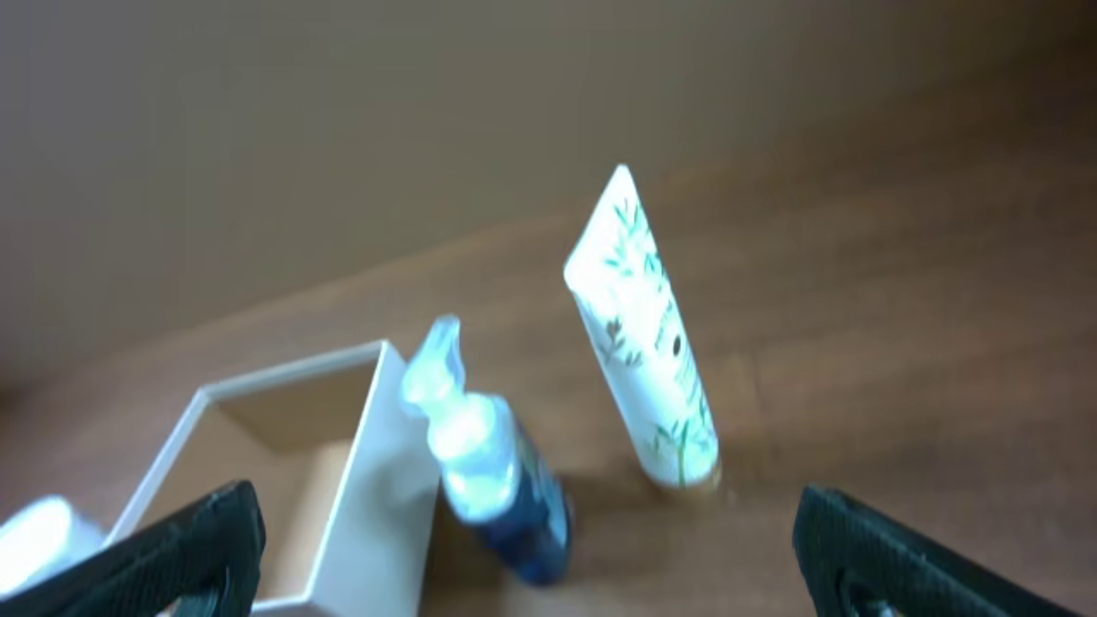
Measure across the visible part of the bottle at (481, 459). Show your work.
Real size ≈ 5.2 cm
Edges: (442, 483), (524, 433)
Apparent size = √((524 - 442)² + (483 - 433)²) = 96 px
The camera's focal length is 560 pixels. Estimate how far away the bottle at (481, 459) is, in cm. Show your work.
Distance = focal length · real size / apparent size = 560 · 5.2 / 96 = 30.3 cm
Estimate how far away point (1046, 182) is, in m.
0.434
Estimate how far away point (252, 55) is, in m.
0.548
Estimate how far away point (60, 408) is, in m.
0.754
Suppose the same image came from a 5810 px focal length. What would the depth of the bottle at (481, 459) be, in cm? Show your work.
Distance = focal length · real size / apparent size = 5810 · 5.2 / 96 = 314.7 cm
